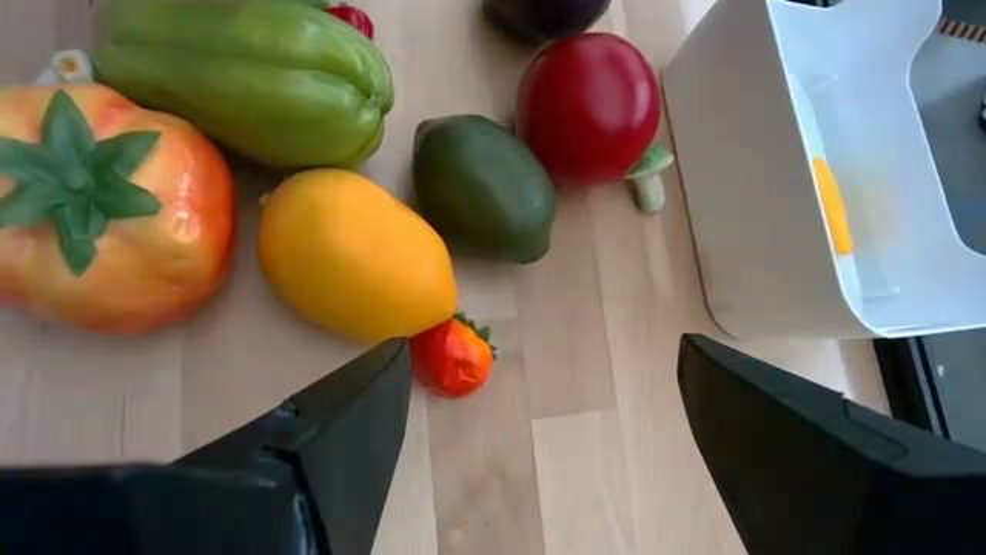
fingertip offset to the green pepper seen at (254, 67) (centimeters; positive means right and down and forward) ... (-8.6, -6.3, 7.7)
end effector line-up move for the dark green fruit seen at (487, 199) (centimeters; positive means right and down) ... (-1.3, -1.4)
the small red tomato seen at (590, 97) L-R distance from jaws (centimeters; positive means right) ... 3.2
fingers-to-small red tomato seen at (590, 97) vertical offset, tool frame (centimeters; use signs: + is down) ... -5.2
